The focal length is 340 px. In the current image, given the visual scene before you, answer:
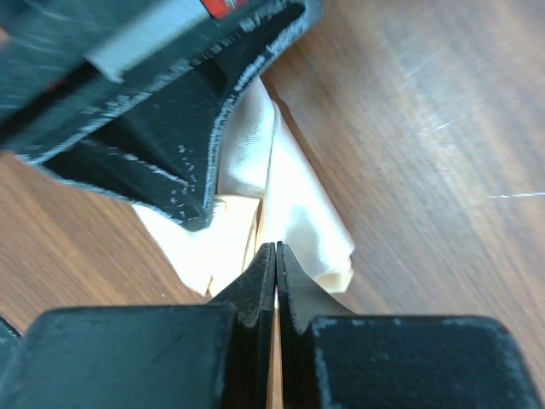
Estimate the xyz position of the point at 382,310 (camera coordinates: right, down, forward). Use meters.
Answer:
(0.058, 0.057, 0.188)

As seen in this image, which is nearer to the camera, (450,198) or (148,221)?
(450,198)

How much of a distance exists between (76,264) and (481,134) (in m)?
0.241

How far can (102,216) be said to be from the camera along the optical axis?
0.648 feet

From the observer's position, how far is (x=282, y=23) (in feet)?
0.257

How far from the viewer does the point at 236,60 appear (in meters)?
0.090

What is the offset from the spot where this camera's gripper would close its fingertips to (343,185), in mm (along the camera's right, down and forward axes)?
(33, -30, 16)

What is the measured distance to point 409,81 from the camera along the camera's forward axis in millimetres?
144

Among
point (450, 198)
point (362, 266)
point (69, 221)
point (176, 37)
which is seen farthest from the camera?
point (69, 221)

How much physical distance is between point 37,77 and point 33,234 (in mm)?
180

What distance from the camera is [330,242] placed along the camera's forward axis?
0.535 ft

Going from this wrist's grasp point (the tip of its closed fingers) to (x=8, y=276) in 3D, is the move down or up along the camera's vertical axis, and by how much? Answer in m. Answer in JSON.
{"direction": "down", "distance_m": 0.028}

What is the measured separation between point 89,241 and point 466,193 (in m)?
0.213

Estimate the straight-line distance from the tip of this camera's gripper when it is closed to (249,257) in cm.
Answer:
2.5

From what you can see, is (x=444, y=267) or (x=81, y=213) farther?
(x=81, y=213)

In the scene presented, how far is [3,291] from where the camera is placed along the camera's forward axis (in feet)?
0.774

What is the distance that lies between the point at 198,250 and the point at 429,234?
0.118 meters

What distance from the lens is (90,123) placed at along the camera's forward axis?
0.302 feet

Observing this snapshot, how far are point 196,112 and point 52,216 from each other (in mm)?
151

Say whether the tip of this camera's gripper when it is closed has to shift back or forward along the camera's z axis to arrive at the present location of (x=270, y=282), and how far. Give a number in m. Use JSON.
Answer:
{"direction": "back", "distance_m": 0.051}

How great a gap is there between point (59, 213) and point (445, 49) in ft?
0.735

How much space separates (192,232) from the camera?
6.76 inches

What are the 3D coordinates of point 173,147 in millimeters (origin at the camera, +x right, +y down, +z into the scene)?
(-39, -23, 122)

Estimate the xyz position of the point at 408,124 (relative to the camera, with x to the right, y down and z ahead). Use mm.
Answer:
(58, -38, 151)

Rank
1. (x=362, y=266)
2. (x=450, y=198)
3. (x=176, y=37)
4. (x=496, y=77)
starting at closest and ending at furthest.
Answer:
(x=176, y=37), (x=496, y=77), (x=450, y=198), (x=362, y=266)

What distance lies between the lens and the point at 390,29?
138mm

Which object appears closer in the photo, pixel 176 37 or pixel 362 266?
pixel 176 37
